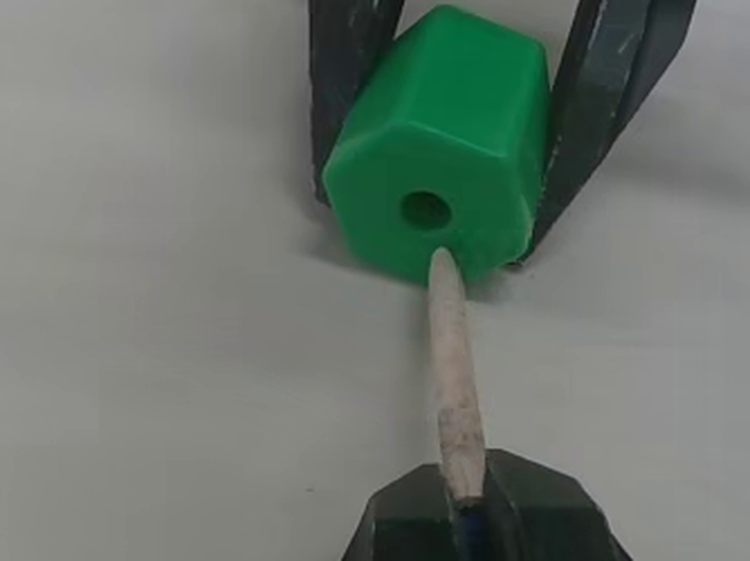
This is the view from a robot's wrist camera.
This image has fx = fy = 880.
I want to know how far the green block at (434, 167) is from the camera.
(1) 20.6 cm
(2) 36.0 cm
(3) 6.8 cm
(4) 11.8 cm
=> 4
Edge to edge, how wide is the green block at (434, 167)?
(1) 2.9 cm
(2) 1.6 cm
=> 1
